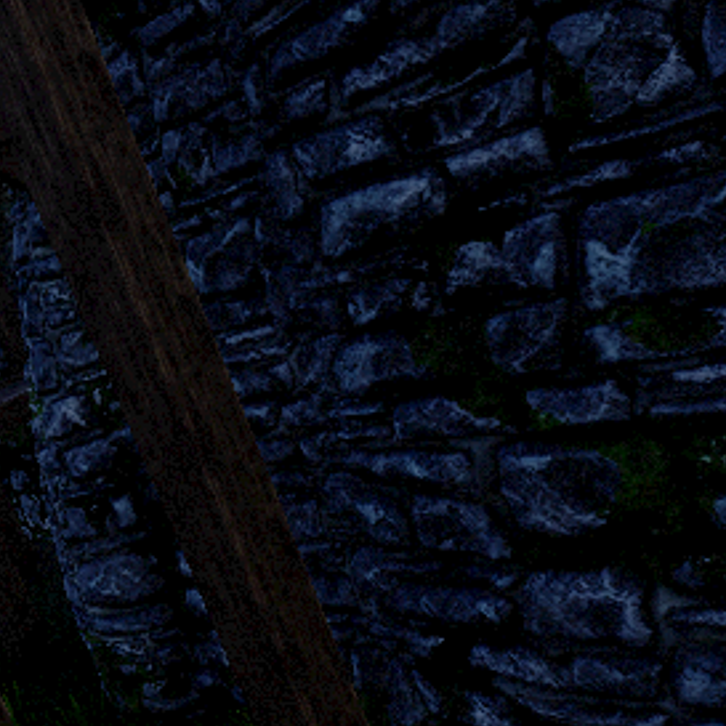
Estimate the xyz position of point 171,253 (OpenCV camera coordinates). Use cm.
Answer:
(-66, -38, 297)

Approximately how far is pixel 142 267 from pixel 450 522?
2771mm

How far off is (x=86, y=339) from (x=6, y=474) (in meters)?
10.8

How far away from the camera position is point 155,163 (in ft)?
20.7

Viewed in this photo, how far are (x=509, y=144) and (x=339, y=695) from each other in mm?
2666

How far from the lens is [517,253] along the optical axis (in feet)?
14.3

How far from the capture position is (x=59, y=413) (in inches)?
286

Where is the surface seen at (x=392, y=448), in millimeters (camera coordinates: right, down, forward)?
(193, 517, 5279)

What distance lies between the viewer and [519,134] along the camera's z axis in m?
4.18

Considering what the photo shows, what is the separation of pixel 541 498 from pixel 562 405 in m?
0.52

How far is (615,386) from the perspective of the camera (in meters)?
4.14

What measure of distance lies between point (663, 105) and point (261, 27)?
8.61 feet

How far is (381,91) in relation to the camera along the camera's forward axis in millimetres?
4724

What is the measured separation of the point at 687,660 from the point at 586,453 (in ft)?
3.58

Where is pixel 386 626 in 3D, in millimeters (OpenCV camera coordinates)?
(171, 1717, 5661)

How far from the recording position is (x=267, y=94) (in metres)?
5.39

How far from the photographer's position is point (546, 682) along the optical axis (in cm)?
469

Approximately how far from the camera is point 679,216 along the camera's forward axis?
3730mm
